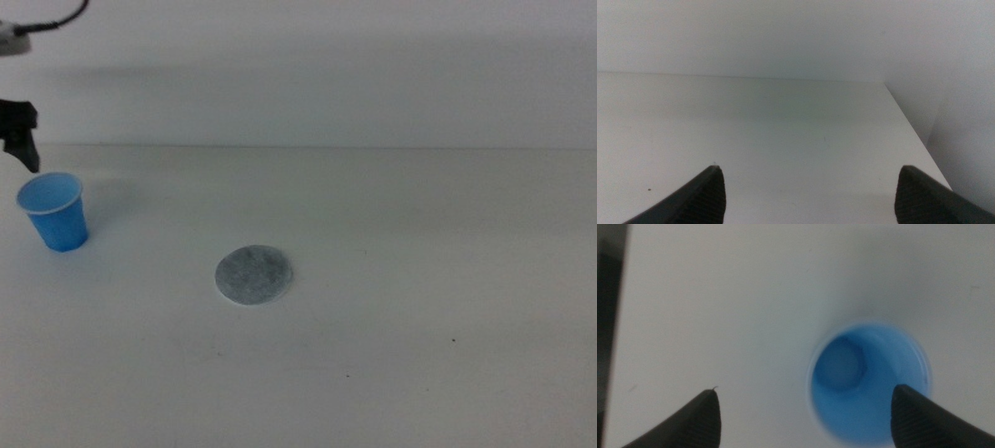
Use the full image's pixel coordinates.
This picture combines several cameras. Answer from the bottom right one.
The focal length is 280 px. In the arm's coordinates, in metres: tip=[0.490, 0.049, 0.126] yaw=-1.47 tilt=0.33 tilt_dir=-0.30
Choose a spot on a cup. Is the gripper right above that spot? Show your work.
Cup: pixel (869, 382)
Where the gripper would land: (783, 365)
Gap right in the image ~ 0.073 m
Gap up in the image ~ -0.018 m
Image right, in the arm's axes = (cos(yaw), sin(yaw)) = (cos(-1.47), sin(-1.47)) = (0.101, -0.995)
Image up, in the arm's axes = (-sin(yaw), cos(yaw)) = (0.995, 0.101)
Move = gap right * image right + gap up * image up = 0.073 * (0.101, -0.995) + (-0.018) * (0.995, 0.101) = (-0.011, -0.074) m
New position = tip + move = (0.490, 0.049) + (-0.011, -0.074) = (0.479, -0.025) m
Length of the move = sqrt((-0.011)**2 + (-0.074)**2) = 0.075 m
Lined up (within 0.02 m)? 0.075 >= 0.02, so no
